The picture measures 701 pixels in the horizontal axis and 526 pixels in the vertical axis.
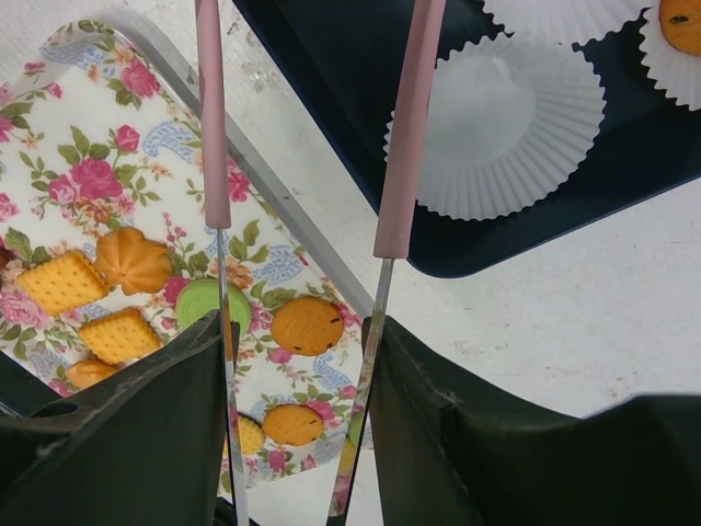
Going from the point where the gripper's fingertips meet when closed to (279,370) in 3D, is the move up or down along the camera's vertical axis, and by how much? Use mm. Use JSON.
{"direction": "down", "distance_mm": 52}

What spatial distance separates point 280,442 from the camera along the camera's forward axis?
340 millimetres

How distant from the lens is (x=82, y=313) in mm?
284

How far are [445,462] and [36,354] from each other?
1.061 feet

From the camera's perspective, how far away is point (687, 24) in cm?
18.4

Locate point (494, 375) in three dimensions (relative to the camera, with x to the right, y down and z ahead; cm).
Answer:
(9.0, 7.1, 30.8)

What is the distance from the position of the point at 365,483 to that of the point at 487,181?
0.906 feet

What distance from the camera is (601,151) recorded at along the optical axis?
20.5cm

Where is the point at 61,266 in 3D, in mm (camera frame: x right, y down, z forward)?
(-162, 2, 252)

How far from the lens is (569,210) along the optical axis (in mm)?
189

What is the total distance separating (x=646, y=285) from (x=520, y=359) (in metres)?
0.079

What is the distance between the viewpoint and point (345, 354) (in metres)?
0.296

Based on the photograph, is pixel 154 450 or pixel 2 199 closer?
pixel 154 450

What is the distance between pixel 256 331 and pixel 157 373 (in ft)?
0.654

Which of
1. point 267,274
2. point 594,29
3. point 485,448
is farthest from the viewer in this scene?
point 267,274

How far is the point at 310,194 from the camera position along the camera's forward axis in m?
0.239

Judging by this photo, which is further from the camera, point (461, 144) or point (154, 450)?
point (461, 144)

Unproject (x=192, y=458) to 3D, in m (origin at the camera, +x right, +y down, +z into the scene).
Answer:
(-0.032, 0.040, 0.093)

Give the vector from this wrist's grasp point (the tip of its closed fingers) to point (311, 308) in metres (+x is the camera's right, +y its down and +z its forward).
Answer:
(-0.006, 0.008, 0.121)

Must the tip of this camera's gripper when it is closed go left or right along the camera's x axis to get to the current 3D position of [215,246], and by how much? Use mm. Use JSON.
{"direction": "left", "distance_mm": 57}

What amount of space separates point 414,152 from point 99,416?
3.59 inches

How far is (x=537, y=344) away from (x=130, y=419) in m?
0.269

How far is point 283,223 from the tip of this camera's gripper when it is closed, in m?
0.101

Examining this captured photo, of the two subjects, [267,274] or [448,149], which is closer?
[448,149]

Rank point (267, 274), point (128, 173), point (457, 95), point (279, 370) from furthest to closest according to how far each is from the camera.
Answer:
1. point (279, 370)
2. point (267, 274)
3. point (128, 173)
4. point (457, 95)

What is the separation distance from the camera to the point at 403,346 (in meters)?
0.109

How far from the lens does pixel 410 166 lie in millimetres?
121
